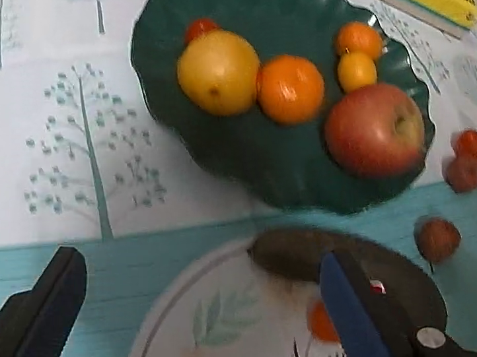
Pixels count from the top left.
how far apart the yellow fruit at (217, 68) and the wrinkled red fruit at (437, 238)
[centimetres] about 18.3 centimetres
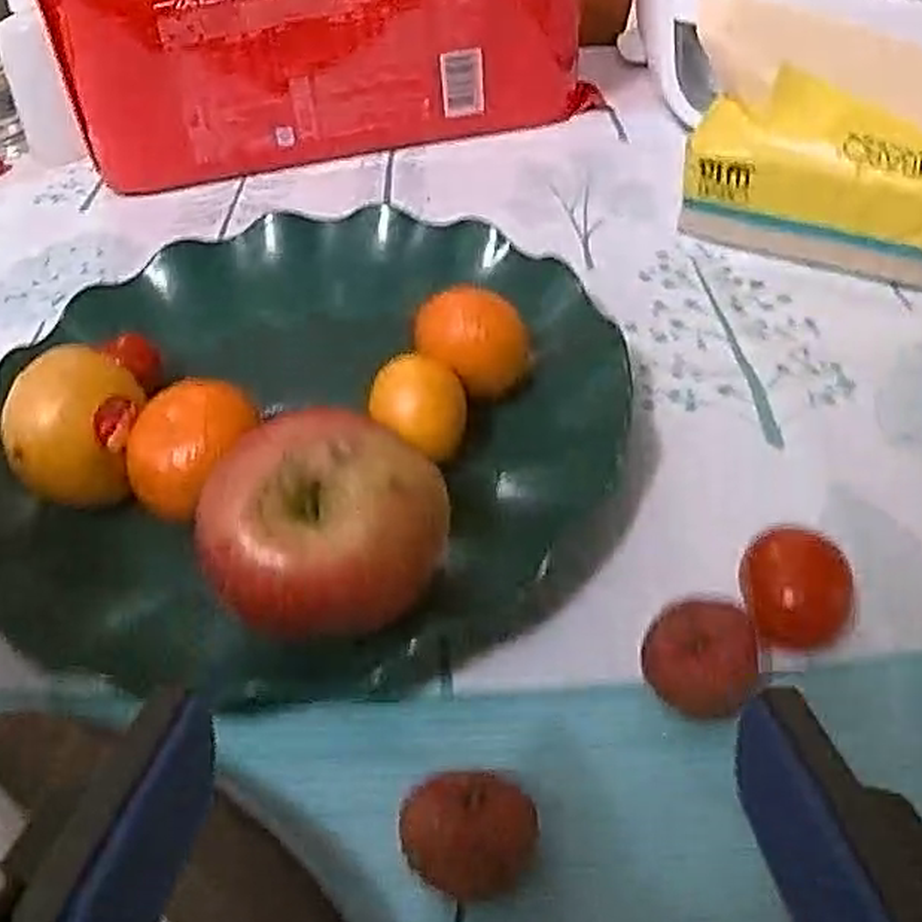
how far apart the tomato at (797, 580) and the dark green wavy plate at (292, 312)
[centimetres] about 23.2 centimetres
